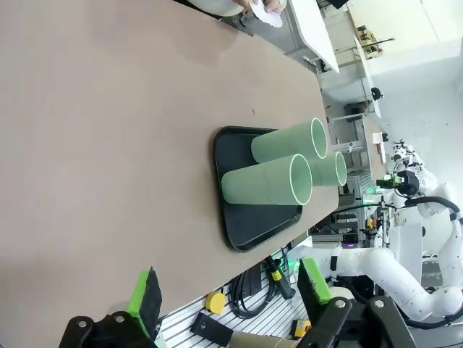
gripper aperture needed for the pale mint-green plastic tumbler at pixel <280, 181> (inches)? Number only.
2.8
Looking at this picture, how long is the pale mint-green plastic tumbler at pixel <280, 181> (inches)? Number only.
6.7
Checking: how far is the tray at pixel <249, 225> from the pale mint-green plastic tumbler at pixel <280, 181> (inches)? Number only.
7.5
